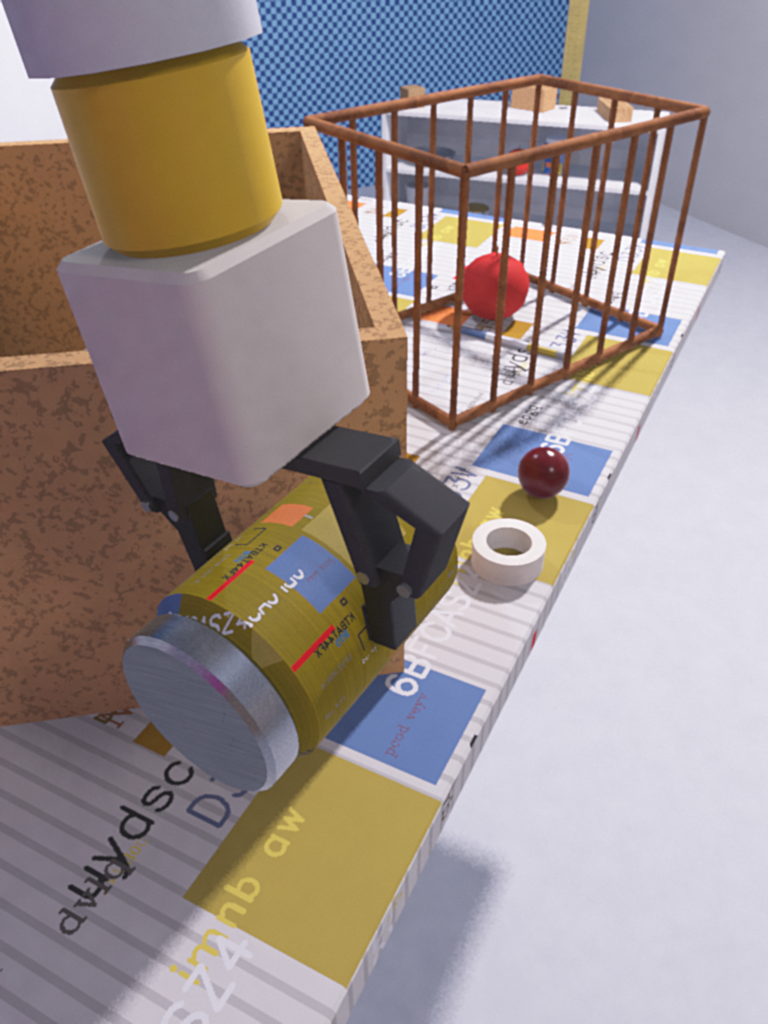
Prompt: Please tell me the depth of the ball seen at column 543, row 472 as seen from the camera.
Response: 24.2 inches

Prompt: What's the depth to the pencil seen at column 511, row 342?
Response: 33.2 inches

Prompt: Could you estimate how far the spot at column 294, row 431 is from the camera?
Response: 9.2 inches

